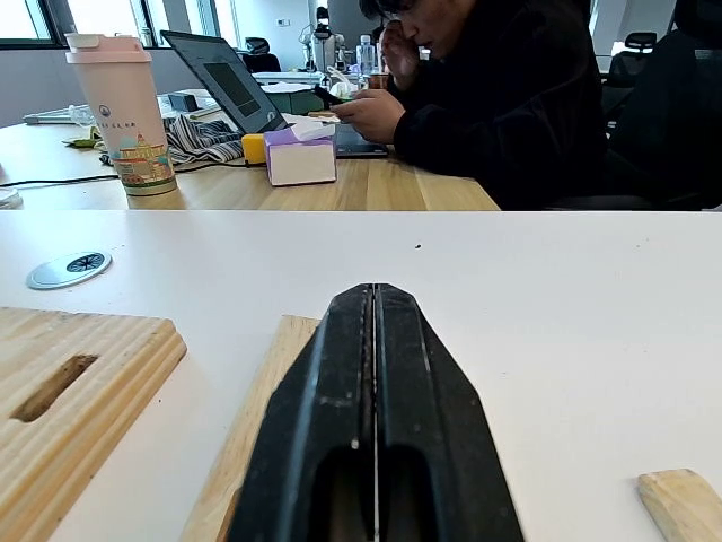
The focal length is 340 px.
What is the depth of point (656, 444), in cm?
16.0
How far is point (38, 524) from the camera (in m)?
0.119
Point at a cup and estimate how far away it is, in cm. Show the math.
Pixel: (123, 114)
Edges: (95, 123), (155, 97)
Size in pixels = √((155 − 95)² + (123 − 97)²) = 65 px
Actual size ≈ 7.6 cm
Depth = focal length × actual size ÷ size in pixels = 340 × 7.6 ÷ 65 = 39.8 cm
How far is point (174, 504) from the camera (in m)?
0.136
